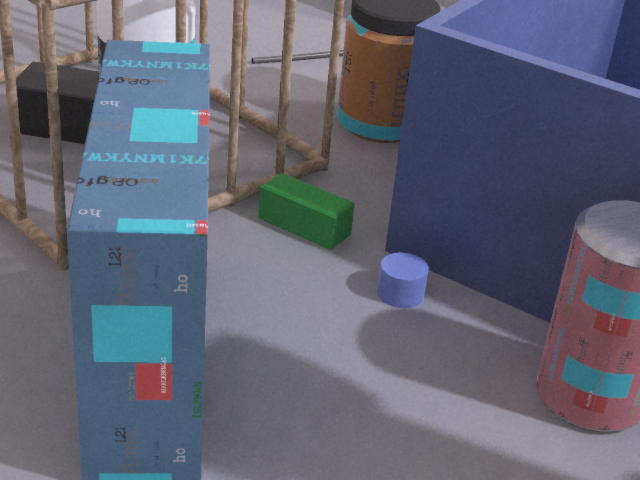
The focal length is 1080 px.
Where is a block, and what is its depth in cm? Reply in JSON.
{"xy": [306, 210], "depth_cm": 75.4}
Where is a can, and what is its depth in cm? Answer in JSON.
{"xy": [597, 324], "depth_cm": 58.3}
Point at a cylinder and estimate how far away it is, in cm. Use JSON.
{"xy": [402, 280], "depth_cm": 69.7}
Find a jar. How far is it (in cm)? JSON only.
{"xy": [378, 65], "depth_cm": 85.5}
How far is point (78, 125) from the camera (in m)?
0.847
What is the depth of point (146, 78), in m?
0.602
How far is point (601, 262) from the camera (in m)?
0.566
